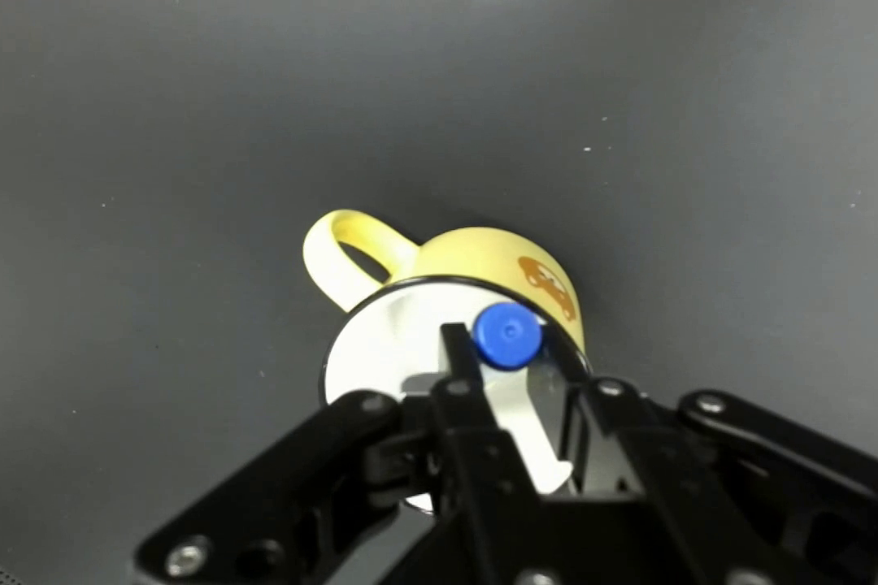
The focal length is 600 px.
1. How broad is the blue marker @ (x=509, y=336)?
About 1.9 cm.
2. how far is it the blue marker @ (x=509, y=336) to the yellow mug @ (x=478, y=253)
About 6.4 cm.
3. Which of these two is further from the camera: the blue marker @ (x=509, y=336), the yellow mug @ (x=478, y=253)?
The yellow mug.
